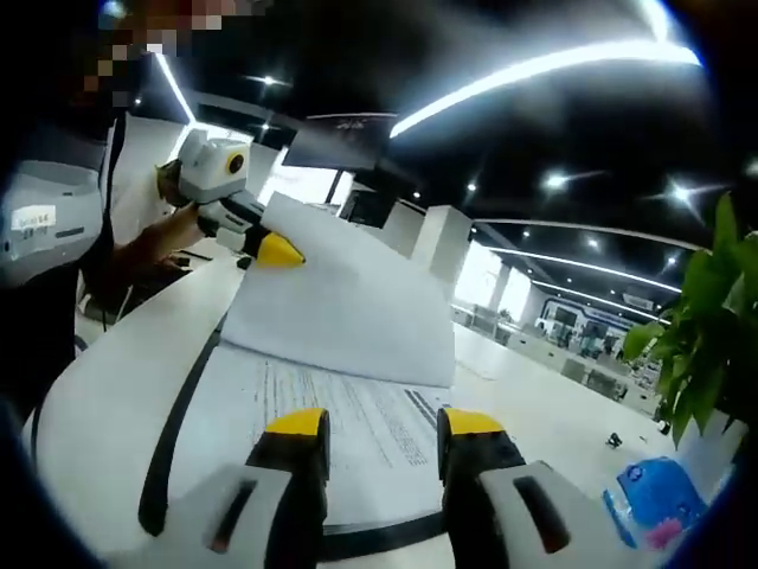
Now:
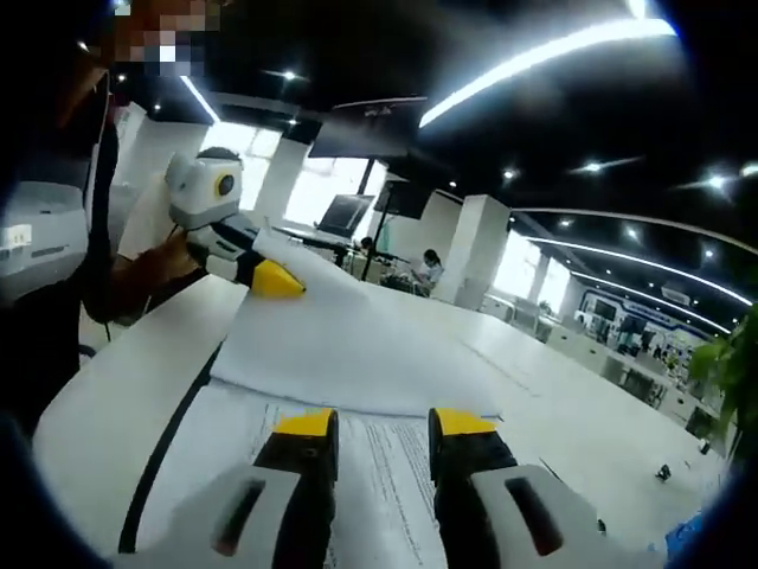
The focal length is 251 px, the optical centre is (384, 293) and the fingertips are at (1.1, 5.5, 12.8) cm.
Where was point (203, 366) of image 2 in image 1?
[208, 338]
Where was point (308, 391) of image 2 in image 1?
[309, 354]
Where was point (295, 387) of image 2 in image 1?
[298, 349]
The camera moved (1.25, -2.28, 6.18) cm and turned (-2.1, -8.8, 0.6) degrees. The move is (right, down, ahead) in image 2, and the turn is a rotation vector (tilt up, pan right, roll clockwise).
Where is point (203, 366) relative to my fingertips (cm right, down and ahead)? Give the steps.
In image 1: (208, 338)
Lens distortion: large, but it has little effect on this depth
With the camera's turn undone = (208, 338) rotated by (2.1, 8.8, -0.6) degrees = (261, 327)
Parallax in x = 261 - 203 = 58 px
Pixels from centre = 261 - 384 = -123 px
Depth = (focal length * move right - pixels from centre * move ahead) / parallax = (251 * 1.25 - (-123) * 6.18) / 58 = (313.75 - (-760.14)) / 58 = 1073.89 / 58 = 18.5 cm
Right of the camera: about -17.2 cm
Down from the camera: about 6.9 cm
Offset = (right, down, depth) - fingertips = (-17.2, 6.9, 18.5) - (1.1, 5.5, 12.8) = (-18.3, 1.4, 5.7) cm
Would closing now pinch that exact spot? no
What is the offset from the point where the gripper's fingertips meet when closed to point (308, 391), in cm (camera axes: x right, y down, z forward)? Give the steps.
In image 1: (309, 354)
Lens distortion: too large to triangulate
Estimated depth: about 19.0 cm
Right of the camera: about -6.2 cm
Down from the camera: about 8.1 cm
Offset = (right, down, depth) - fingertips = (-6.2, 8.1, 19.0) - (1.1, 5.5, 12.8) = (-7.3, 2.6, 6.2) cm
Would closing now pinch that exact spot? no
